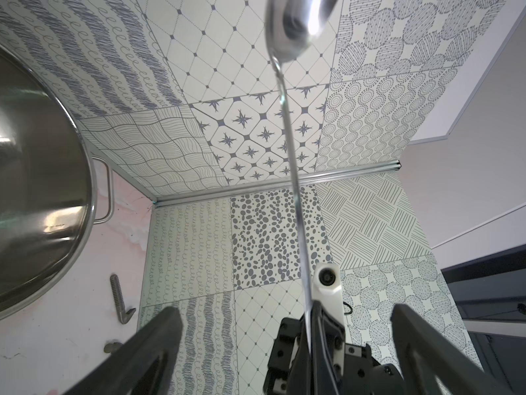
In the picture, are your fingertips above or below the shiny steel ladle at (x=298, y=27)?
In the picture, the fingertips are below the shiny steel ladle at (x=298, y=27).
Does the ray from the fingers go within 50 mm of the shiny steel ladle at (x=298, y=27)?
No.
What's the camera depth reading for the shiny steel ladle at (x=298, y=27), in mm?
Along the camera's viewing axis, the shiny steel ladle at (x=298, y=27) is 144 mm out.
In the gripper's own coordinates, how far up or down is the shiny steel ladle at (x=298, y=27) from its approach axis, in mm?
For the arm to point straight at the shiny steel ladle at (x=298, y=27), its up/down shift in the gripper's own frame is 113 mm up.
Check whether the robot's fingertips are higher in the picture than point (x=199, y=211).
No.
